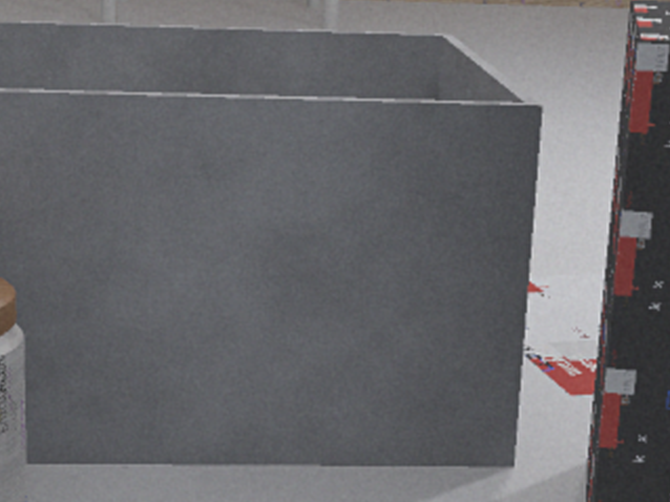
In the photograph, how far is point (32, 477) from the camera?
60.3 cm

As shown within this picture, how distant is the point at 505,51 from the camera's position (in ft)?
7.026

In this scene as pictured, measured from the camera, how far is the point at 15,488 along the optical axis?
0.540 metres

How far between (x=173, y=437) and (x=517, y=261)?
0.574 ft

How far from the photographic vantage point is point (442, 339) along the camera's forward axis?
24.19 inches

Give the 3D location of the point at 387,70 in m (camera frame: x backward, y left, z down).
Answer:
(-0.835, -0.032, -0.111)

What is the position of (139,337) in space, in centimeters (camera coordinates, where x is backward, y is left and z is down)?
(-60.4, 8.7, 3.8)

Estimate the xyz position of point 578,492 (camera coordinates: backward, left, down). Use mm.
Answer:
(-611, -109, 108)

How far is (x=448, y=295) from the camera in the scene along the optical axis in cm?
60.9

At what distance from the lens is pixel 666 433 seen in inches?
18.43

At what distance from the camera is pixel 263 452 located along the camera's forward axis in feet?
2.046

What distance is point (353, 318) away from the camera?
609mm

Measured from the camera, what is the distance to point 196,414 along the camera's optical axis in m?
0.616
